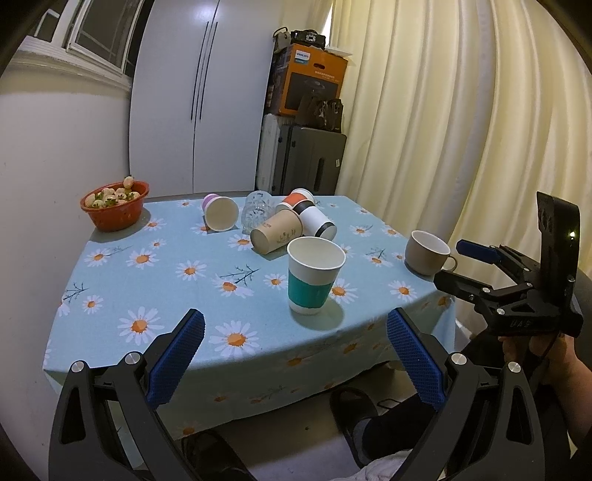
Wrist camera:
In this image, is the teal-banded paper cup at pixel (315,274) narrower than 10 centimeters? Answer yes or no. yes
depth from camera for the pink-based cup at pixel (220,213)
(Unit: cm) 45.5
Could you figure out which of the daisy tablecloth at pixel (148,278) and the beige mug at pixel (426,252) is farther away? beige mug
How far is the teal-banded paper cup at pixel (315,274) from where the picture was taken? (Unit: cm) 26.6
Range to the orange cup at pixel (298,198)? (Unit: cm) 54.1
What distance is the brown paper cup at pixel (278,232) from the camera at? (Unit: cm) 41.0
